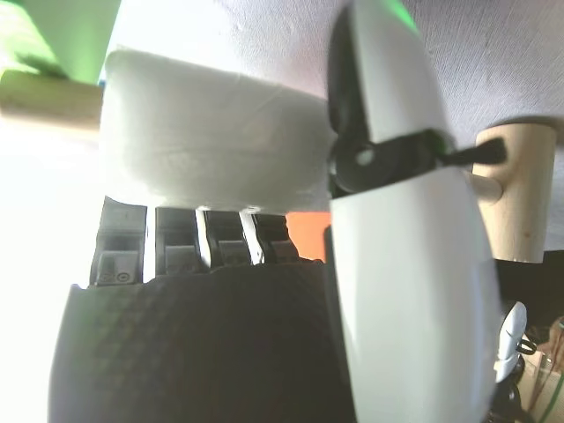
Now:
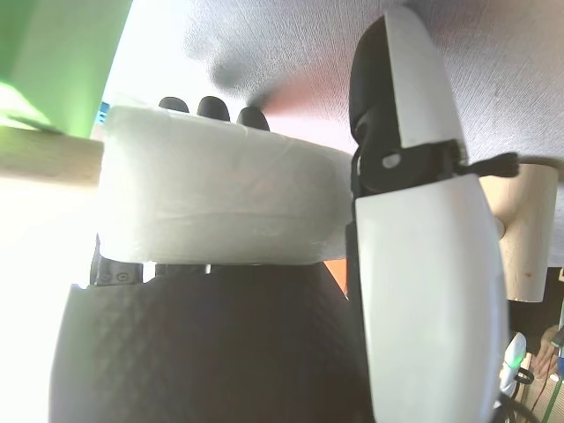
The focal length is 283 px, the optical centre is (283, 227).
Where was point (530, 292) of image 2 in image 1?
[530, 252]
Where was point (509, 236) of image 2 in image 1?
[507, 196]
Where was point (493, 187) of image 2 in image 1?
hidden
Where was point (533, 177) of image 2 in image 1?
[530, 136]
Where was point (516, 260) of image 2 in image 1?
[514, 220]
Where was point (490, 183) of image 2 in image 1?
hidden
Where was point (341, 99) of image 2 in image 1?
hidden
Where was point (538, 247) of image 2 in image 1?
[536, 207]
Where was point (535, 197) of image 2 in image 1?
[532, 157]
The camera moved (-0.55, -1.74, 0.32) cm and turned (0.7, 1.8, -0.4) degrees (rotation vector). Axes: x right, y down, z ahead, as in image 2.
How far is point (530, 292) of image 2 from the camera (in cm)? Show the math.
Match in image 1: (530, 252)
Lens distortion: too large to triangulate
Estimated depth ≈ 13.4 cm
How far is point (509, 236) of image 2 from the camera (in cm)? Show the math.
Match in image 1: (507, 196)
Lens distortion: too large to triangulate
Estimated depth ≈ 13.3 cm
